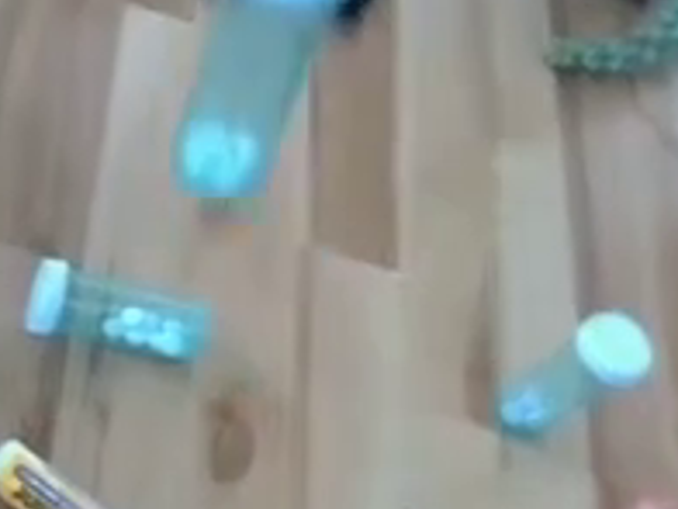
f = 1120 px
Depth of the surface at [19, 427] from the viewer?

14.6 inches

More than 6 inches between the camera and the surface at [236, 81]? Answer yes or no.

yes

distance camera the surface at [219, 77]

10.7 inches

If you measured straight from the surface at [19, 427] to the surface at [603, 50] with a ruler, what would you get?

15.0 inches

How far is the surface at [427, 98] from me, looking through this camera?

22.0 inches

